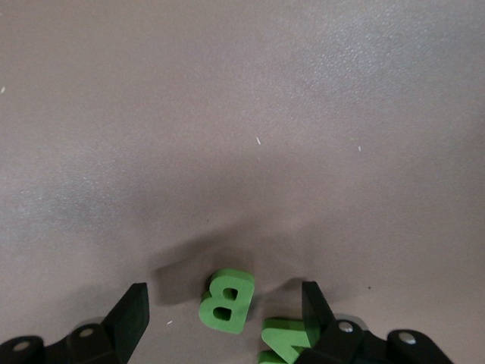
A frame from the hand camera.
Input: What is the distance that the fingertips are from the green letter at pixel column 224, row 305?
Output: 1.1 cm.
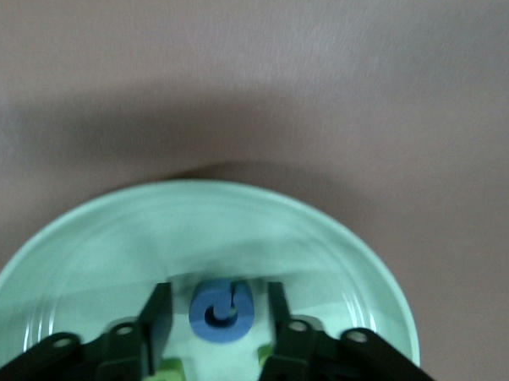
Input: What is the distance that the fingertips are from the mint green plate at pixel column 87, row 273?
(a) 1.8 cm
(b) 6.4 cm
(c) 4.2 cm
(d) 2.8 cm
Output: b
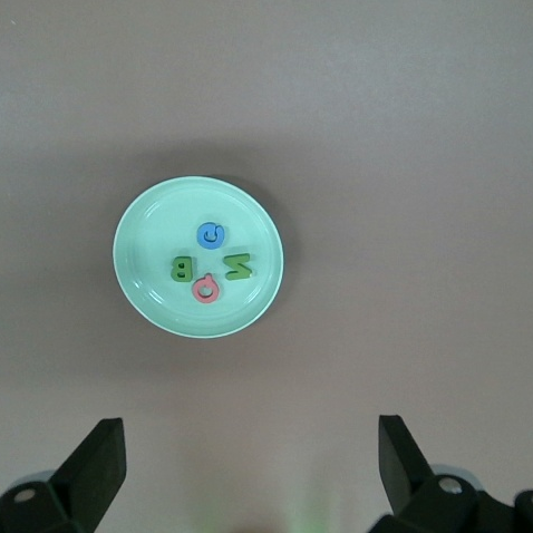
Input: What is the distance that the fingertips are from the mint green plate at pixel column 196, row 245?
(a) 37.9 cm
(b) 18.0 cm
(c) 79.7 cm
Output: a
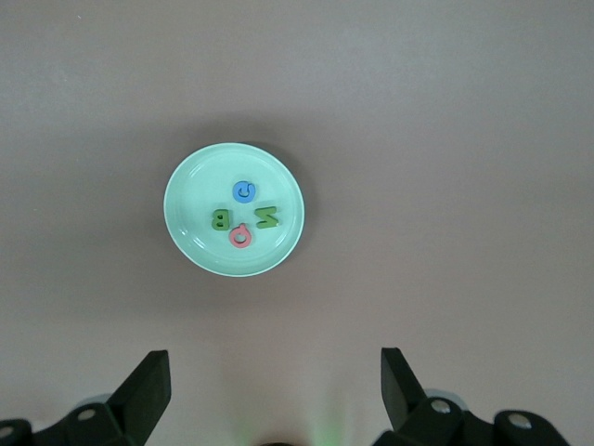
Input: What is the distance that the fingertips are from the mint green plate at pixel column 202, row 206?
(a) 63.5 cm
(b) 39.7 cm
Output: b
